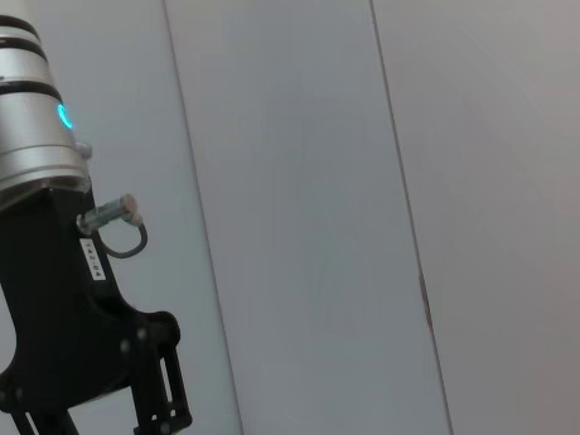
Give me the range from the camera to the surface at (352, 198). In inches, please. Depth: 29.5 in.
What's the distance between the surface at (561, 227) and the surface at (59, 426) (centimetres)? Around 37.6 cm.
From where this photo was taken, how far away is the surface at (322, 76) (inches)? Roughly 30.2 in from the viewpoint.
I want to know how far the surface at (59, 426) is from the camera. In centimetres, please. Roughly 37.6 cm.
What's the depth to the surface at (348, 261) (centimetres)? Maybe 76.8 cm.
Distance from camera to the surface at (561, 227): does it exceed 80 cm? No
